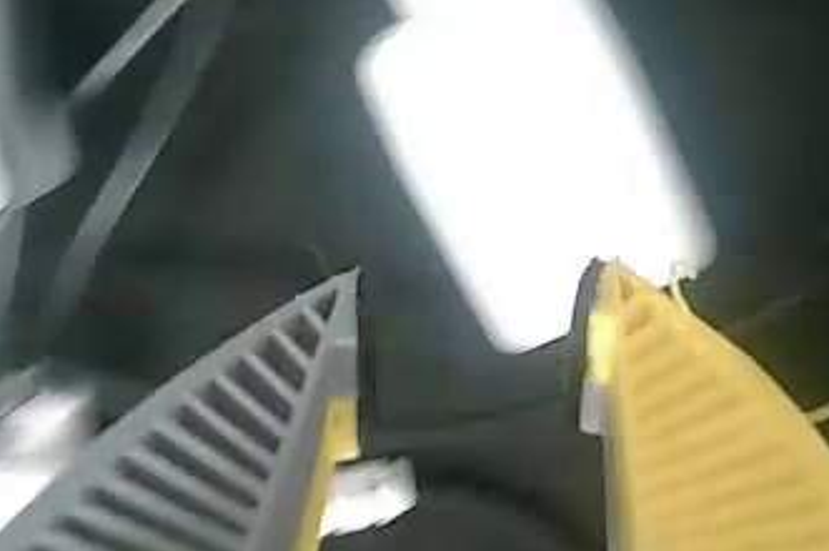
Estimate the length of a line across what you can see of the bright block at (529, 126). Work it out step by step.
True size ≈ 3.9 cm
Opposite edges: (407, 188), (642, 71)
Apparent size = sqrt((642 - 407)^2 + (188 - 71)^2) = 263 px
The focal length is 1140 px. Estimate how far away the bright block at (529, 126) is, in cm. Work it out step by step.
Distance from the camera = focal length * true size / apparent size = 1140 * 3.9 / 263 = 16.9 cm
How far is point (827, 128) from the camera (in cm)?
16.7
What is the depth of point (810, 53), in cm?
16.3
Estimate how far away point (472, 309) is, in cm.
17.8
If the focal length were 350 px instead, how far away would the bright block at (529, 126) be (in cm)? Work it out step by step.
Distance from the camera = focal length * true size / apparent size = 350 * 3.9 / 263 = 5.2 cm
